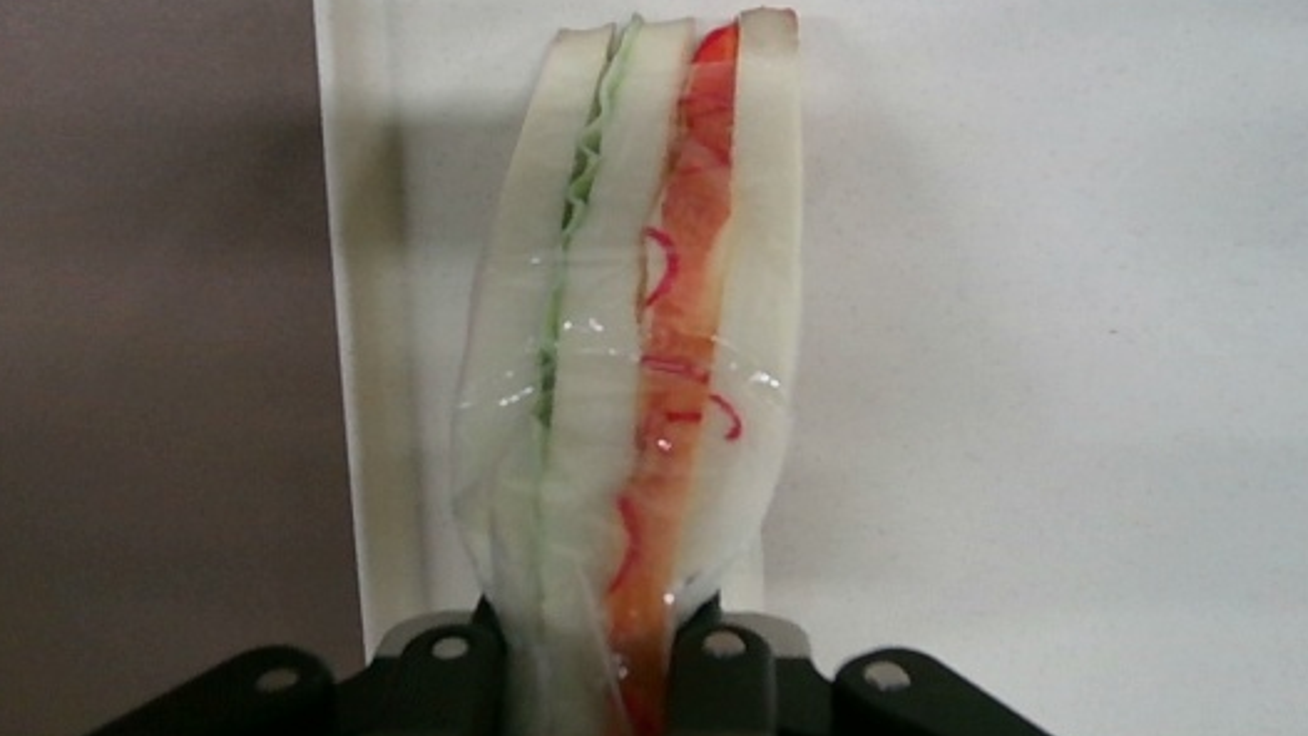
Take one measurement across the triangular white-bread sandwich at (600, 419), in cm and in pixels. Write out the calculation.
Physical span ≈ 4.9 cm
Edges: (458, 406), (790, 438)
Span in pixels = sqrt((790 - 458)^2 + (438 - 406)^2) = 334 px
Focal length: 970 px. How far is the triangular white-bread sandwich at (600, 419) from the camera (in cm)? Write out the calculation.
Distance from the camera = focal length * physical span / span in pixels = 970 * 4.9 / 334 = 14.2 cm
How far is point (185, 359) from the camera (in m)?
0.22
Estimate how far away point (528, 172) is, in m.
0.16
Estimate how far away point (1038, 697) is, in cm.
22.5
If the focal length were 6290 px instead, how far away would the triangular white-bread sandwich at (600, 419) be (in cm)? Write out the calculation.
Distance from the camera = focal length * physical span / span in pixels = 6290 * 4.9 / 334 = 92.3 cm
